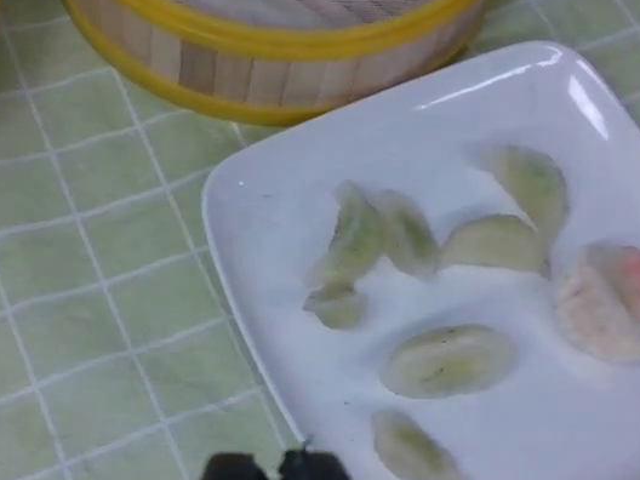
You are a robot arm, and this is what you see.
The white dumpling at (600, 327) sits 518 mm from the camera.
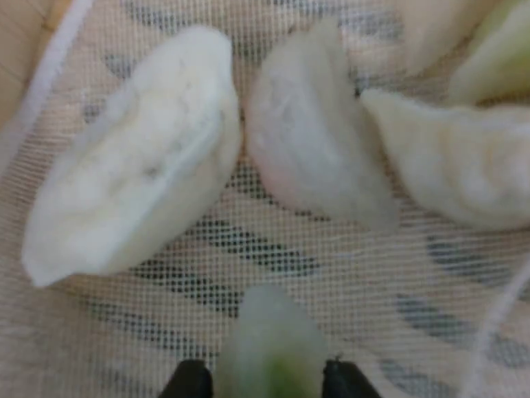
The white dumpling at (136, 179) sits 126 mm from the camera.
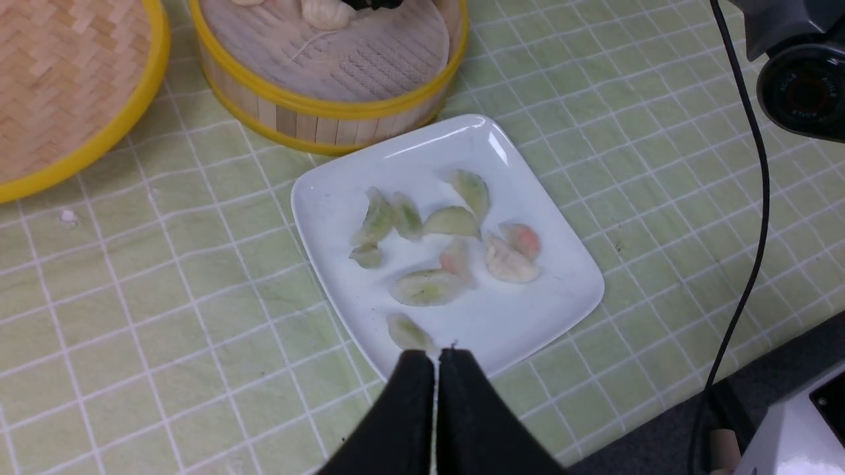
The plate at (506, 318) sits 530 mm from the camera.
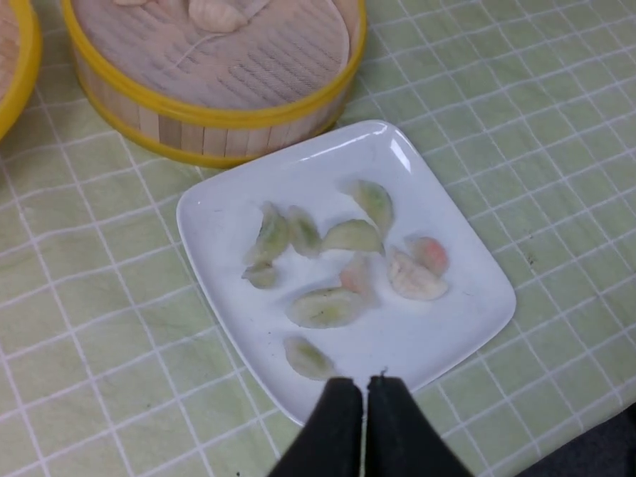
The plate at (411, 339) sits 532 mm from the camera.
